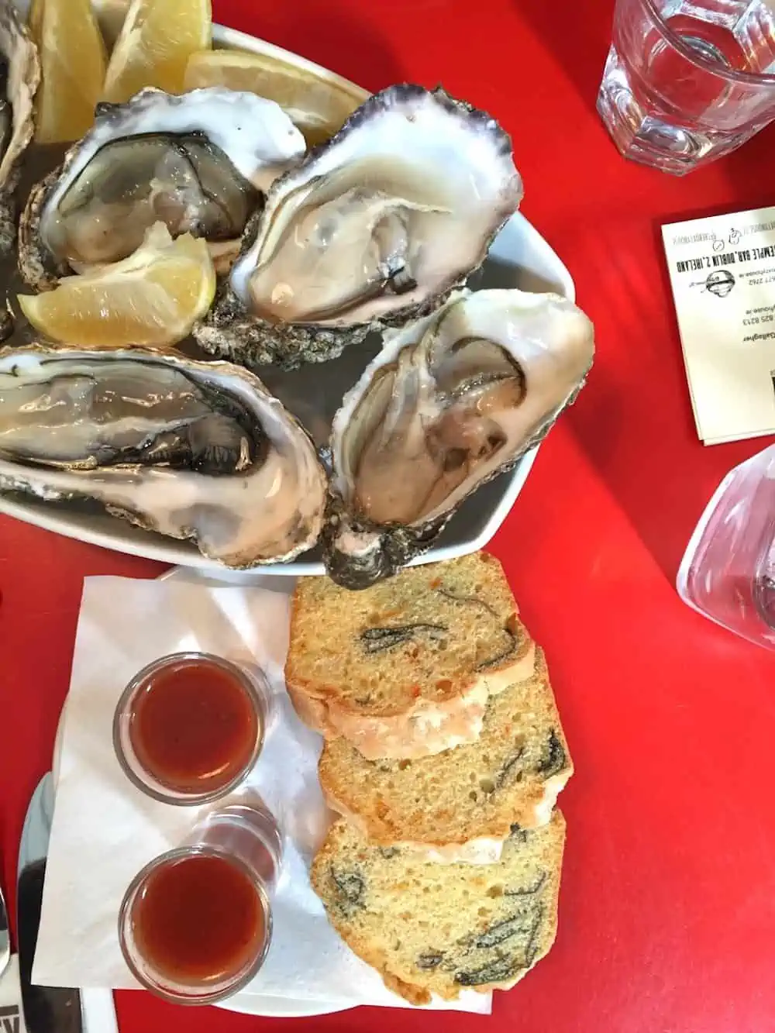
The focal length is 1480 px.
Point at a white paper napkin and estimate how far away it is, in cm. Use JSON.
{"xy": [154, 828], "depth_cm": 49.4}
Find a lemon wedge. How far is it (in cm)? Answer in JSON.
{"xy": [132, 297], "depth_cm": 44.5}
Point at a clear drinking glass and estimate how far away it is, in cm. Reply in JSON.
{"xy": [204, 909], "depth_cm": 48.7}
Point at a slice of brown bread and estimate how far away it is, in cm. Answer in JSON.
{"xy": [459, 780], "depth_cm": 50.2}
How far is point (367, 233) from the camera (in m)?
0.48
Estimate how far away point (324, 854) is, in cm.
49.3
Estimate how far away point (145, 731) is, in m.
0.48
